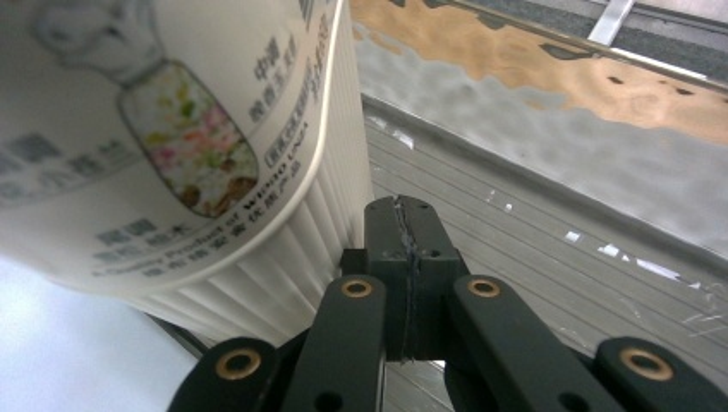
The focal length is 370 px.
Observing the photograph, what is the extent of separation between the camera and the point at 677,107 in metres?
0.13

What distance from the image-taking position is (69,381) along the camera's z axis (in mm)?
159

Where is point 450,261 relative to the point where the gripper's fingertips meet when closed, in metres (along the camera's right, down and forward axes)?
(0.010, 0.006, -0.032)

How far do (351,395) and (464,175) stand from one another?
0.16 m

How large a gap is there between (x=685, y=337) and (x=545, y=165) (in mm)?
91

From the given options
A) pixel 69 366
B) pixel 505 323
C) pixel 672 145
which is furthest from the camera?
pixel 69 366

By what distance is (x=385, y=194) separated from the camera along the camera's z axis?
0.634 feet

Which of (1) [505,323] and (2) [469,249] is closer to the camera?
(1) [505,323]

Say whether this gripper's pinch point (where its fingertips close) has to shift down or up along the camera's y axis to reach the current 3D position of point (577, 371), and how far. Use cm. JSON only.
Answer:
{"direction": "down", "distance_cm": 1.7}

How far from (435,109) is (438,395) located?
0.460 feet

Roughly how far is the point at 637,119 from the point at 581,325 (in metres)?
0.09

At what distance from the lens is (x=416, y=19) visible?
0.549ft

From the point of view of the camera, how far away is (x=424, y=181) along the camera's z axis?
19.5 cm

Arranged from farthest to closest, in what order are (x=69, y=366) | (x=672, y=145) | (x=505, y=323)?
1. (x=69, y=366)
2. (x=672, y=145)
3. (x=505, y=323)

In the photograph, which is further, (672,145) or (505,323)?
(672,145)

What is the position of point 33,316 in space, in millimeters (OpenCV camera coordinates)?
(-155, 52, 175)

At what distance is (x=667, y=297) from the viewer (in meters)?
0.16

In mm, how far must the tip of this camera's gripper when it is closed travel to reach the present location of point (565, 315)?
98

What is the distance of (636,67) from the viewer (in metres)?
0.13

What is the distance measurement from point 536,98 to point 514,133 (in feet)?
0.08

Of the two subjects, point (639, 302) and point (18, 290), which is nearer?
point (639, 302)

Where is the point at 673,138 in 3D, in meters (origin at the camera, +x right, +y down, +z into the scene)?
(0.117, -0.025, 0.139)

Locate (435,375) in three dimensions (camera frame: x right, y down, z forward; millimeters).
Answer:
(29, 68, 150)

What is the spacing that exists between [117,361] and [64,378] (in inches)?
0.89

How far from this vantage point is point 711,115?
127 mm

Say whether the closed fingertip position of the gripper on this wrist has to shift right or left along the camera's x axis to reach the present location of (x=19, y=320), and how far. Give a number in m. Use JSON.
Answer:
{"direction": "left", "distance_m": 0.170}

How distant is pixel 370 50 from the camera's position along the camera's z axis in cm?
20.1
